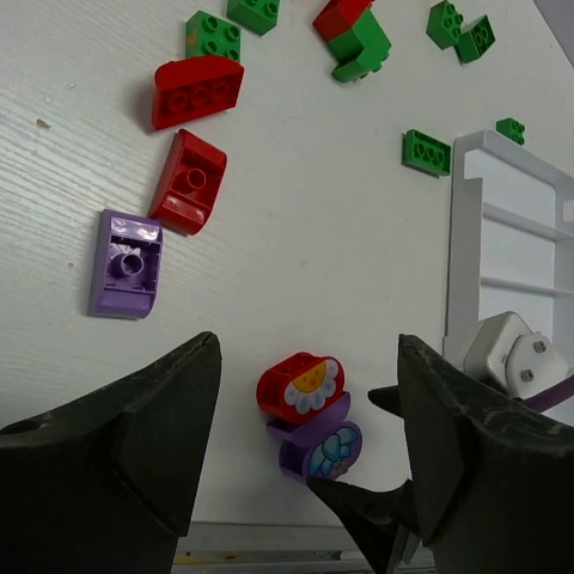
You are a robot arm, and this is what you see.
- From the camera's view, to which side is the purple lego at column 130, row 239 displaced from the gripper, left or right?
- Left
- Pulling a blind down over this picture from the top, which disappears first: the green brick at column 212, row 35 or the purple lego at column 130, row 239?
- The green brick
